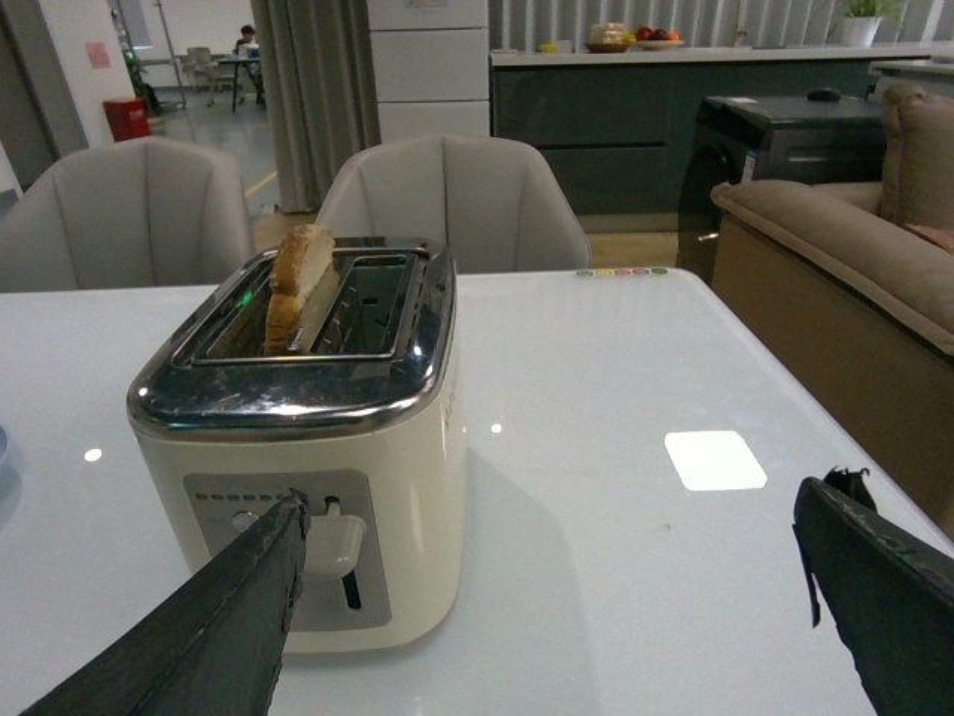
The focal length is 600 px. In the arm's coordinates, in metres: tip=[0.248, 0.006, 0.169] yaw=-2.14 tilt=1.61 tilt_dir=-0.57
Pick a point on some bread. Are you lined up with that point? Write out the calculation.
Bread: pixel (300, 285)
Spot straight below the gripper: below the picture
Offset right in the picture ≈ -0.112 m
Offset up in the picture ≈ 0.240 m
Picture right, in the arm's axes = (cos(yaw), sin(yaw)) = (cos(-2.14), sin(-2.14)) = (-0.539, -0.842)
Picture up, in the arm's axes = (-sin(yaw), cos(yaw)) = (0.842, -0.539)
Move = offset right · picture right + offset up · picture up = -0.112 · (-0.539, -0.842) + 0.240 · (0.842, -0.539) = (0.262, -0.035) m
New position = tip + move = (0.248, 0.006) + (0.262, -0.035) = (0.510, -0.029) m
Distance to move = √(0.262² + (-0.035)²) = 0.264 m
Lined up (within 0.02 m)? 0.264 ≥ 0.02, so no
